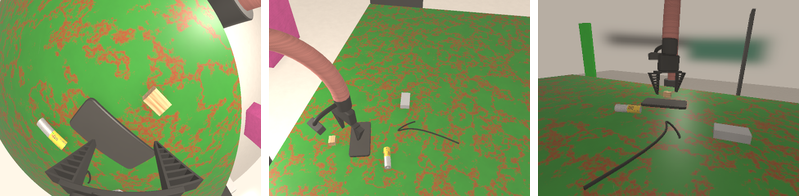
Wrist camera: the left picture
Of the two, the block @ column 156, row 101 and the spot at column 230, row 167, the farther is the spot at column 230, row 167.
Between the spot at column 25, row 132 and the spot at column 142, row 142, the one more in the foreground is the spot at column 142, row 142.
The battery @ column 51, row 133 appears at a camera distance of 0.151 m.
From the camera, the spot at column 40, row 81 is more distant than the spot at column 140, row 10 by 0.036 m.
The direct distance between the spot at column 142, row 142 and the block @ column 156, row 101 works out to 0.073 m.
